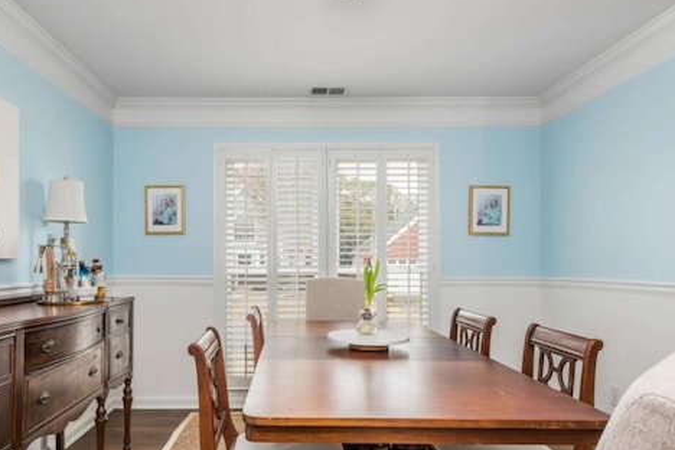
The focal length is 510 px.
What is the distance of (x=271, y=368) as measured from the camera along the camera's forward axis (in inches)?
68.8

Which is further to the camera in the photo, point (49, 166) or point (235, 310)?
point (235, 310)

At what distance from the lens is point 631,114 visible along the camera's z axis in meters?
3.27

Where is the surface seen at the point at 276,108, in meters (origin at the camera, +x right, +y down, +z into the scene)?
(-0.51, -0.94, 4.17)

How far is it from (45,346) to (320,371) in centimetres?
111

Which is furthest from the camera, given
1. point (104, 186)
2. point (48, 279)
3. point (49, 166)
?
point (104, 186)

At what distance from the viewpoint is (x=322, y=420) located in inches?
48.3

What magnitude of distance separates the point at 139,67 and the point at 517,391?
3.06 m

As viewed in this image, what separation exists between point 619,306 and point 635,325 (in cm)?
18

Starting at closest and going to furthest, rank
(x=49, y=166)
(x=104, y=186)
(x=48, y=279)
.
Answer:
(x=48, y=279) < (x=49, y=166) < (x=104, y=186)

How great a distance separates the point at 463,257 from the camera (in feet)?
14.0

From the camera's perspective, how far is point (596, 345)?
5.62 ft

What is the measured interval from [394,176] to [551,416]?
10.1 ft

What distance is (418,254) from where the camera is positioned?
13.9 feet

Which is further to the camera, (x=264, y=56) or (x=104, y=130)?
(x=104, y=130)

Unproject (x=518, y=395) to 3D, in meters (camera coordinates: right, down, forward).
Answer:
(0.52, 0.49, 1.49)

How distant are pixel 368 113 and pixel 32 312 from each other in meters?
2.95

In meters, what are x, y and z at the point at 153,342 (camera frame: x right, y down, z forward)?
(-1.50, 0.96, 3.99)

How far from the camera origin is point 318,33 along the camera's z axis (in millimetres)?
2964

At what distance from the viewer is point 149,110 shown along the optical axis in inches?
161

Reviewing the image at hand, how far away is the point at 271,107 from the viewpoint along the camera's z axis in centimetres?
416

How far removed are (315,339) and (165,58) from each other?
209cm

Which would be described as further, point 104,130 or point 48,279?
point 104,130
